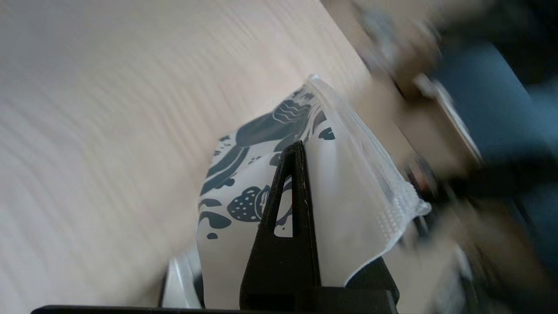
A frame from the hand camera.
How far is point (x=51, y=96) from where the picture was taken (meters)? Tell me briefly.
Measured from the camera, point (x=51, y=96) is 0.232 meters away.
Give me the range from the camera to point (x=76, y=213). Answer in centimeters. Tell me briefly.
Relative to the camera, point (x=76, y=213) sits at a depth of 21.9 centimeters.
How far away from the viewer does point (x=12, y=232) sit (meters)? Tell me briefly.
The camera sees point (x=12, y=232) at a depth of 0.197 meters.
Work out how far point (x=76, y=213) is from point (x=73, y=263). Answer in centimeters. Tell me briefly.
The segment joining point (x=76, y=213) and point (x=73, y=263) has a length of 3.8 centimeters.
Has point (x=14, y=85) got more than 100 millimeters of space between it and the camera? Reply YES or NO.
YES
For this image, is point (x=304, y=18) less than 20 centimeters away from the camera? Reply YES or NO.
NO
